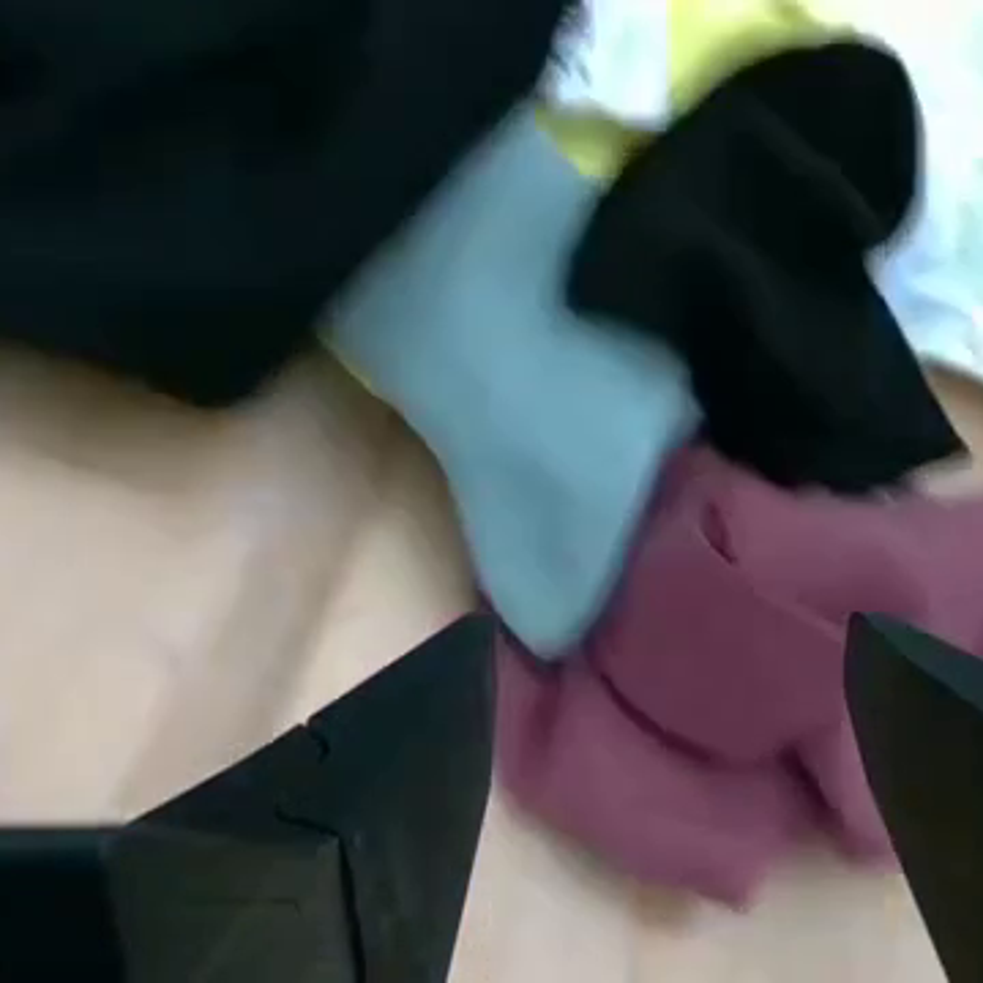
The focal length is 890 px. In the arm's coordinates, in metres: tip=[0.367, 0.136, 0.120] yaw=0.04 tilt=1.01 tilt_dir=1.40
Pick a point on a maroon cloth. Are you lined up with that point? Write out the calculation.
Maroon cloth: pixel (798, 656)
Where the gripper would land if lowered vertically: (458, 863)
Offset right in the image ≈ 0.060 m
Offset up in the image ≈ 0.036 m
Image right, in the arm's axes = (cos(yaw), sin(yaw)) = (cos(0.04), sin(0.04)) = (0.999, 0.040)
Image up, in the arm's axes = (-sin(yaw), cos(yaw)) = (-0.040, 0.999)
Move = offset right * image right + offset up * image up = 0.060 * (0.999, 0.040) + 0.036 * (-0.040, 0.999) = (0.059, 0.038) m
Goal = tip + move = (0.367, 0.136) + (0.059, 0.038) = (0.426, 0.174) m
Length of the move = sqrt(0.059^2 + 0.038^2) = 0.070 m
Lined up (within 0.02 m)? 0.070 >= 0.02, so no
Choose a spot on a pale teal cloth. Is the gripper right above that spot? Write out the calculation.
Pale teal cloth: pixel (511, 410)
Where the gripper would land if lowered vertically: (458, 863)
Offset right in the image ≈ -0.004 m
Offset up in the image ≈ 0.095 m
Image right, in the arm's axes = (cos(yaw), sin(yaw)) = (cos(0.04), sin(0.04)) = (0.999, 0.040)
Image up, in the arm's axes = (-sin(yaw), cos(yaw)) = (-0.040, 0.999)
Move = offset right * image right + offset up * image up = -0.004 * (0.999, 0.040) + 0.095 * (-0.040, 0.999) = (-0.008, 0.095) m
Goal = tip + move = (0.367, 0.136) + (-0.008, 0.095) = (0.359, 0.231) m
Length of the move = sqrt((-0.008)^2 + 0.095^2) = 0.095 m
Lined up (within 0.02 m)? 0.095 >= 0.02, so no
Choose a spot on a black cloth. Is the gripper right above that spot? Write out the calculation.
Black cloth: pixel (785, 249)
Where the gripper would land if lowered vertically: (458, 863)
Offset right in the image ≈ 0.054 m
Offset up in the image ≈ 0.133 m
Image right, in the arm's axes = (cos(yaw), sin(yaw)) = (cos(0.04), sin(0.04)) = (0.999, 0.040)
Image up, in the arm's axes = (-sin(yaw), cos(yaw)) = (-0.040, 0.999)
Move = offset right * image right + offset up * image up = 0.054 * (0.999, 0.040) + 0.133 * (-0.040, 0.999) = (0.049, 0.135) m
Goal = tip + move = (0.367, 0.136) + (0.049, 0.135) = (0.416, 0.271) m
Length of the move = sqrt(0.049^2 + 0.135^2) = 0.144 m
Lined up (within 0.02 m)? 0.144 >= 0.02, so no
